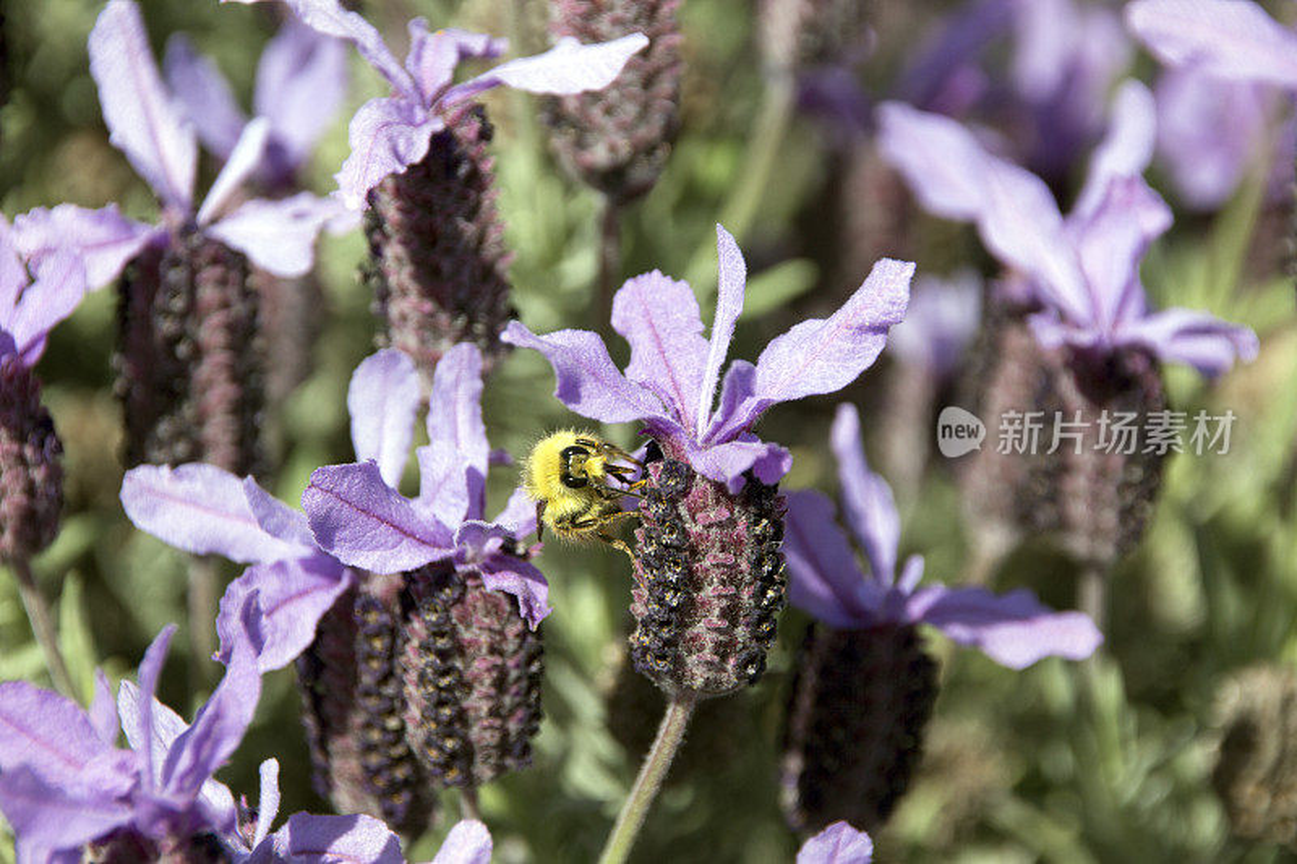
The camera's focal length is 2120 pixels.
[request] How far is the textured flower cone at x=441, y=250 away from the lavender flower at x=307, y=597?
[reply] 1.4 inches.
[request] What's the grasp width for the textured flower cone at x=441, y=250?
[reply] 0.5 inches.
[request] How much is the width of the pink-tinged flower head at x=882, y=645?
[reply] 1.1 inches.
[request] Tell me the actual length of the pink-tinged flower head at x=882, y=645.
[reply] 1.6 inches.
